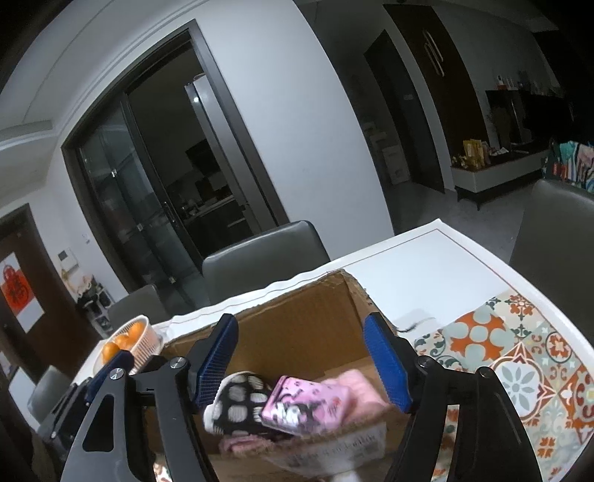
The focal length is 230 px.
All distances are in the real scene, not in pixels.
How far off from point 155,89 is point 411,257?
8.800 feet

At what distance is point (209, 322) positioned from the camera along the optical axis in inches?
20.65

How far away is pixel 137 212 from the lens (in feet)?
4.586

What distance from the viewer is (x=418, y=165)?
264.0 centimetres

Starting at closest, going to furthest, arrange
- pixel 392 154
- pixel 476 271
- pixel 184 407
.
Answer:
1. pixel 184 407
2. pixel 476 271
3. pixel 392 154

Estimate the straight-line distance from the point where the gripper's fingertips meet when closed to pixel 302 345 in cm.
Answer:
13.1

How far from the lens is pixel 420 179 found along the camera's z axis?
9.100 feet

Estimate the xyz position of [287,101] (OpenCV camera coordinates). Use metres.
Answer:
(-0.067, -0.830, 1.033)

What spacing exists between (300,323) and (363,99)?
11.979 ft

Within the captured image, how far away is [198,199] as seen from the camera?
3.430 m

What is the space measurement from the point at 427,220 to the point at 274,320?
2138 millimetres

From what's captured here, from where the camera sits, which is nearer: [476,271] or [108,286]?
[476,271]

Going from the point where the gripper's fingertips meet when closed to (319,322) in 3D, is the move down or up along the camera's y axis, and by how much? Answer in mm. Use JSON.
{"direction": "down", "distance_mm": 34}

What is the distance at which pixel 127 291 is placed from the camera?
1557 millimetres

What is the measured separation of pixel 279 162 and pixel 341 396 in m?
1.208

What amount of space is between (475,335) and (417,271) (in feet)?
0.596

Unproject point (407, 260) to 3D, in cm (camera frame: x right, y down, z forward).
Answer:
(21.4, 1.1, 42.3)

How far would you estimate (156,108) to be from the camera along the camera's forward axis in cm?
199.6

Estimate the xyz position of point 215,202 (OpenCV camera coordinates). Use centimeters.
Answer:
(-128.8, -80.2, 326.9)

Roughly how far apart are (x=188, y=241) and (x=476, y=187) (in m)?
2.424

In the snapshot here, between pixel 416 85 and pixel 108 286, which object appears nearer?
pixel 108 286

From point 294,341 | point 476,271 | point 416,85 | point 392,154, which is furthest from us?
point 392,154

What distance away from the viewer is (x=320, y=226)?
4.437ft

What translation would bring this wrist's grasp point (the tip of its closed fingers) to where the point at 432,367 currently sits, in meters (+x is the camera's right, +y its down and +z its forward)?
(0.046, 0.004, -0.064)

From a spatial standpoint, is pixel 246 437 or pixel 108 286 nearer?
pixel 246 437

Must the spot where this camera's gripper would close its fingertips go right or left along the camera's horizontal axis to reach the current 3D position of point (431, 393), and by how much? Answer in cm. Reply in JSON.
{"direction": "right", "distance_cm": 4.0}

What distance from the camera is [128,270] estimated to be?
160.8 centimetres
